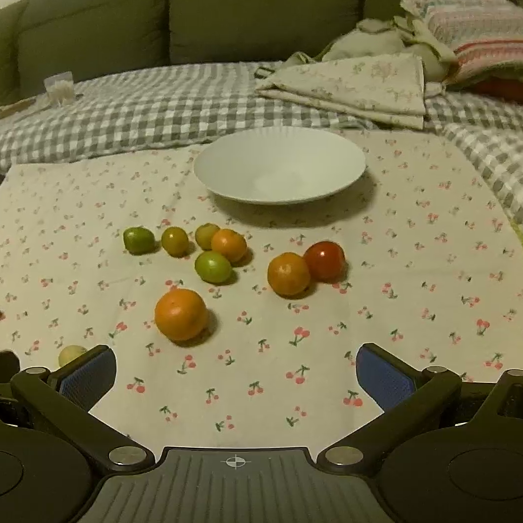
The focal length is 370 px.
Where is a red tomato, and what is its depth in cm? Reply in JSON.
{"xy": [325, 259], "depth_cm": 31.4}
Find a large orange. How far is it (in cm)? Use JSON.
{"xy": [180, 313], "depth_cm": 27.6}
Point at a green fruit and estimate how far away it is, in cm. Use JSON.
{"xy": [212, 266], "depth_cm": 33.2}
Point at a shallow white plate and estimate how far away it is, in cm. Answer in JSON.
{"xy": [273, 165], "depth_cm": 49.7}
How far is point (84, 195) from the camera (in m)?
0.52
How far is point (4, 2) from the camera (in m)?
1.04
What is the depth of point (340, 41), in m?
0.80
